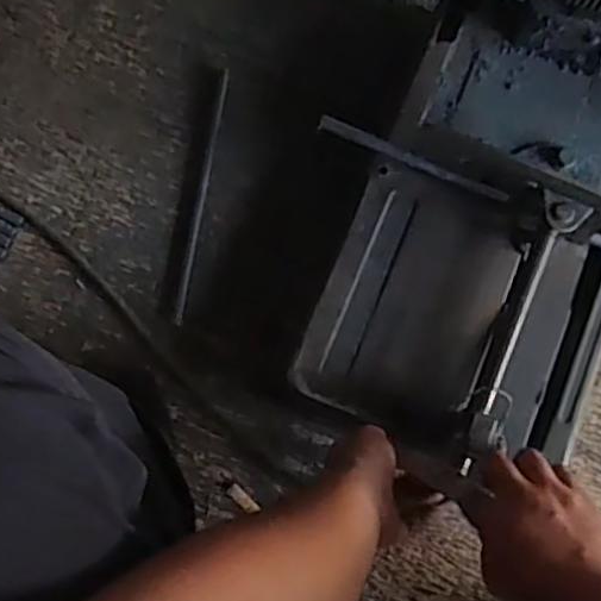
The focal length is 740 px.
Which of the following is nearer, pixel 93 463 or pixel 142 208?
pixel 93 463

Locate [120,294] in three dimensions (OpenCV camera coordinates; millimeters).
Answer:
(-177, -5, 721)

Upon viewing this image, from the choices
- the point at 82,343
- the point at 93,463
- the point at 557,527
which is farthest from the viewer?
the point at 82,343

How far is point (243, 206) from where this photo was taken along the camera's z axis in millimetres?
740

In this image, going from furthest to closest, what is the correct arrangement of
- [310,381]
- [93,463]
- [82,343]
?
1. [82,343]
2. [310,381]
3. [93,463]

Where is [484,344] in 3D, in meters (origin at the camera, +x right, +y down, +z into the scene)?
(0.161, 0.040, 0.654)

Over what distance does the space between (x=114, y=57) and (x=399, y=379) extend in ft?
1.454

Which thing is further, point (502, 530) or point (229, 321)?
point (229, 321)

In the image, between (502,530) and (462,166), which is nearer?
(502,530)

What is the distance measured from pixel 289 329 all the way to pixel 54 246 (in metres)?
0.246

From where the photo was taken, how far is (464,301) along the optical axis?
66.6 cm

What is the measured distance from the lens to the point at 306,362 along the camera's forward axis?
0.644 metres

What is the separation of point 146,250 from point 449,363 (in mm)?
313

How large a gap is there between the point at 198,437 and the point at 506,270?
32.0 cm

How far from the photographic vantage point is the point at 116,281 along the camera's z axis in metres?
0.724

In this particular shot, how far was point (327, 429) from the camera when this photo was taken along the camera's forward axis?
0.687 metres

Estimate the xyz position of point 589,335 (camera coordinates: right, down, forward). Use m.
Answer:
(0.253, 0.032, 0.661)

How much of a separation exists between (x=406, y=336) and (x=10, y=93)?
0.469 m

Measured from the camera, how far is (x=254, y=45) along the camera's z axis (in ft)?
2.573

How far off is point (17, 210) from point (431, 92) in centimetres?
41.7

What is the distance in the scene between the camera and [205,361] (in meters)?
0.707

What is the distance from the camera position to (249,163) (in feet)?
2.460

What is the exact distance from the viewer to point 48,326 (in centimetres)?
70.9
